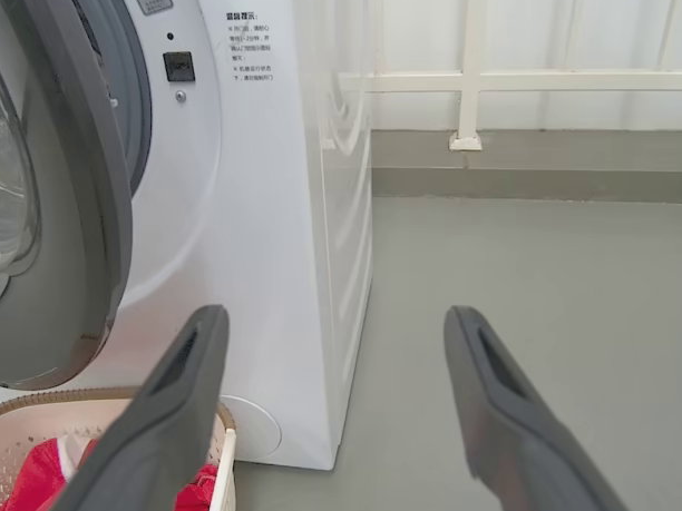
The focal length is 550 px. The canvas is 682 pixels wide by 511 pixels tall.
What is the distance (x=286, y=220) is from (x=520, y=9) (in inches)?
37.18

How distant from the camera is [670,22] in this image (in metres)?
1.052

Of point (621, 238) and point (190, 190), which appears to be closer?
point (190, 190)

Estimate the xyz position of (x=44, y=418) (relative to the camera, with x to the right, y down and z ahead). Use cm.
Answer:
(-30.8, 16.8, 54.8)

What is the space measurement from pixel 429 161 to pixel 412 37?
10.87 inches

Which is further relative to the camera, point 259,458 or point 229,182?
point 259,458

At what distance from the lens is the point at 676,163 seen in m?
1.148

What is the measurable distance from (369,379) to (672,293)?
0.515 meters

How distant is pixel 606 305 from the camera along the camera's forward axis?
0.853m

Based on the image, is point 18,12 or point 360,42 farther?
point 360,42

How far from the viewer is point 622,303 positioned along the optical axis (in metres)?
0.857

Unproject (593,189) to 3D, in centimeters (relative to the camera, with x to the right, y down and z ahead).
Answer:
(51.8, -13.6, 113.8)

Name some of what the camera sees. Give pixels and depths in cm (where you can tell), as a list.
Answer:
- door (52, 256)
- white railing (609, 79): 111.6 cm

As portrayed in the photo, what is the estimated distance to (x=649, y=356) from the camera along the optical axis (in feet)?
2.458

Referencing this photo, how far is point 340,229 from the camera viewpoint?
543 mm

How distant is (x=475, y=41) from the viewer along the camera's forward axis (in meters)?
1.070

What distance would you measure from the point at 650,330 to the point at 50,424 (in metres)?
0.786

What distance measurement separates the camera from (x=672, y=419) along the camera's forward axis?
65.6 cm
